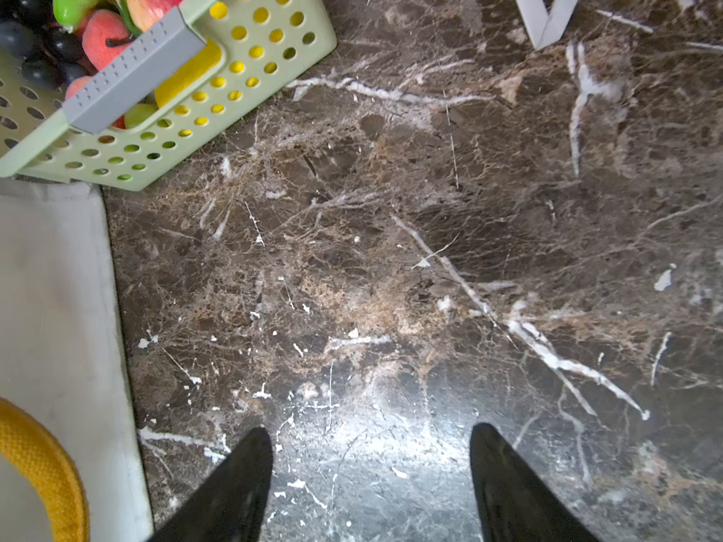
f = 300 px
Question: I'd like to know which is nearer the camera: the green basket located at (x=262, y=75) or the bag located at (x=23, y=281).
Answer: It's the green basket.

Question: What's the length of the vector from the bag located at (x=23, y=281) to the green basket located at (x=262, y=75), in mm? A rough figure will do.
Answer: About 218 millimeters, straight-line.

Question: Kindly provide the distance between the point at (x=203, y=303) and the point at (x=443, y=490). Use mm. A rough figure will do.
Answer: About 204 millimeters, straight-line.

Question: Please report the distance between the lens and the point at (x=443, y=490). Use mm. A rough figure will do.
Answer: It's 186 millimeters away.

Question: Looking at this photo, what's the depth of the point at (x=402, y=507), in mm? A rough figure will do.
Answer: Looks like 193 millimeters.

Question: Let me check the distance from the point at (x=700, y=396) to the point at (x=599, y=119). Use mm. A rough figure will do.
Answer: Somewhere around 146 millimeters.

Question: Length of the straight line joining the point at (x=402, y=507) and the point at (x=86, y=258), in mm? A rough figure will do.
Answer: Just about 297 millimeters.

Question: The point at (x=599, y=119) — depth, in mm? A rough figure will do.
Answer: I'd say 163 millimeters.

